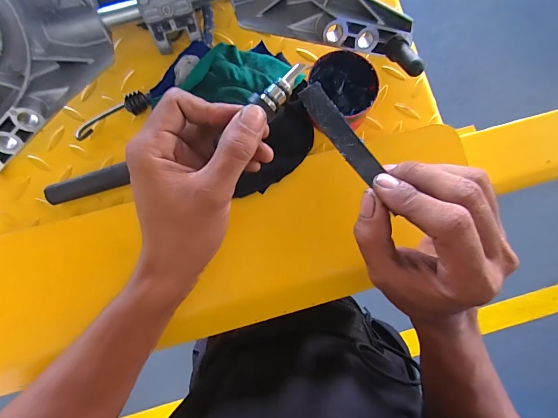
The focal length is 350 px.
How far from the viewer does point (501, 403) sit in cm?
30.1

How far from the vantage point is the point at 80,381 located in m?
0.265

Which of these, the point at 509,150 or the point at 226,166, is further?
the point at 509,150

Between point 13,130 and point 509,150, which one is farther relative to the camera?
point 509,150

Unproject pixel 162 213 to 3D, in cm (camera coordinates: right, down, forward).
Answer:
(-7.9, 0.3, 23.9)

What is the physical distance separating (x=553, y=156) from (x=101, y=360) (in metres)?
0.509

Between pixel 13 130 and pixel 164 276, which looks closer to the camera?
pixel 164 276

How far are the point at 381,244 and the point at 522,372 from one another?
1813mm

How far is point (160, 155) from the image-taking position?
9.29 inches

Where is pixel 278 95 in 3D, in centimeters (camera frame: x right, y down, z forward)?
(0.0, -8.2, 24.8)

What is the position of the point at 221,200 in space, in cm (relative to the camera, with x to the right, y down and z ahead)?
(-3.8, -0.6, 23.5)

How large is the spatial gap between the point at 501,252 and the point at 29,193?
41.2cm

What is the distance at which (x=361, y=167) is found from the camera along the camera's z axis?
0.218m

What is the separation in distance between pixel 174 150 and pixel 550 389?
6.315ft

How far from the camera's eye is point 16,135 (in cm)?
32.5

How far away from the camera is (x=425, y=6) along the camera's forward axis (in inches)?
58.31

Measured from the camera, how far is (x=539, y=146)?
0.400m

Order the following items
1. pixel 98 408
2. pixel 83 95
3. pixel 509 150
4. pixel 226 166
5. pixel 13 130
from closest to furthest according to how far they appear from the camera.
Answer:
pixel 226 166
pixel 98 408
pixel 13 130
pixel 83 95
pixel 509 150

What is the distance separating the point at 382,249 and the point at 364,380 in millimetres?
201

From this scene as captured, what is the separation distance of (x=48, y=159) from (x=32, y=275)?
11.5 cm

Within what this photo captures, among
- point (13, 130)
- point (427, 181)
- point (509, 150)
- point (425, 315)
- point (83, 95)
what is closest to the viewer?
point (427, 181)

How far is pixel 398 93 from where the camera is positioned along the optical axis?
0.360 m

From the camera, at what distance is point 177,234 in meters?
0.238
